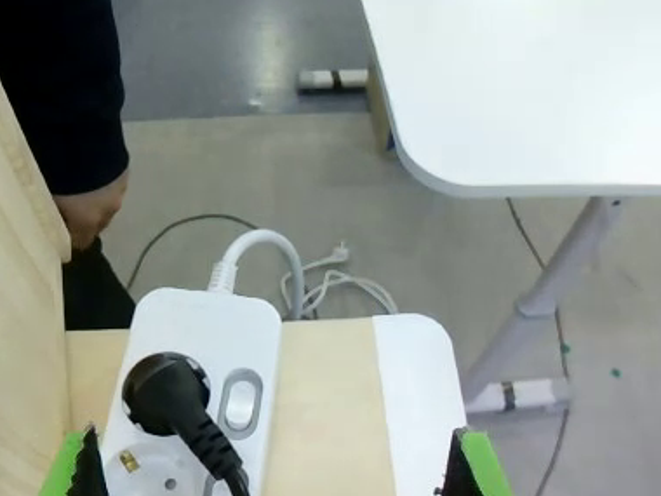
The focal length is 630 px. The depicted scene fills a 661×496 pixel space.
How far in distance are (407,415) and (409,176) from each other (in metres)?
1.371

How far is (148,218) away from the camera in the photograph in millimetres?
1499

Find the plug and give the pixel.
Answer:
[164,392]

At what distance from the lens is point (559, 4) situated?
2.052ft

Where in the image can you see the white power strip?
(186,455)

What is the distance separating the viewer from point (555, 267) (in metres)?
0.788

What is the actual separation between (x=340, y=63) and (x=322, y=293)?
0.807 metres

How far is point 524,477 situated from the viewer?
1.216 meters

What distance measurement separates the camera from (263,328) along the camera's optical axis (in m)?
0.276

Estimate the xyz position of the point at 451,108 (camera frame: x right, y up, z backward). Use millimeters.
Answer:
(101, 114, -506)

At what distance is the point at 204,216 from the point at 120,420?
50.84 inches

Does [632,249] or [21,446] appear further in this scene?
[632,249]

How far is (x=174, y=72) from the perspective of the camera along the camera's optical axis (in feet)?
5.878

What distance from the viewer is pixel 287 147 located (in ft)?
5.434

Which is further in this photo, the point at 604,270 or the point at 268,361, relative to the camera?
the point at 604,270

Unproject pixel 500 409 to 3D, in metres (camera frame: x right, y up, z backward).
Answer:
(0.360, -0.332, -1.258)

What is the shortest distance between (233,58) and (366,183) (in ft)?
1.982

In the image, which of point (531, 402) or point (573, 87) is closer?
point (573, 87)

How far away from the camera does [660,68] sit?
58.8 cm
